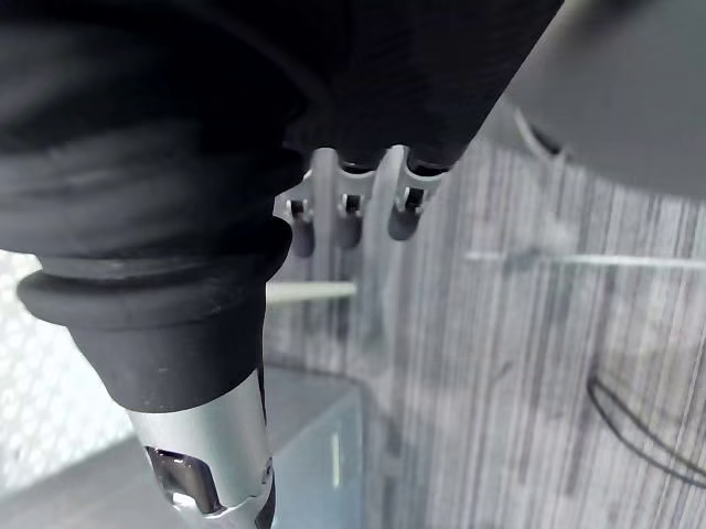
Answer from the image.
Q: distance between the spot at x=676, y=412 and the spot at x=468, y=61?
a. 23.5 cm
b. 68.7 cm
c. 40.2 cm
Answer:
b. 68.7 cm
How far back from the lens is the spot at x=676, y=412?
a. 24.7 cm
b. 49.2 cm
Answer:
b. 49.2 cm
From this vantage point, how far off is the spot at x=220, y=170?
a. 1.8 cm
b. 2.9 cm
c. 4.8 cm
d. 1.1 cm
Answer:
c. 4.8 cm
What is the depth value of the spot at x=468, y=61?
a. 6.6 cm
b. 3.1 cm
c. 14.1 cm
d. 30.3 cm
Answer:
a. 6.6 cm
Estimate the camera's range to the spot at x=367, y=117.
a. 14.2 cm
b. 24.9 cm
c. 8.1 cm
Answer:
c. 8.1 cm
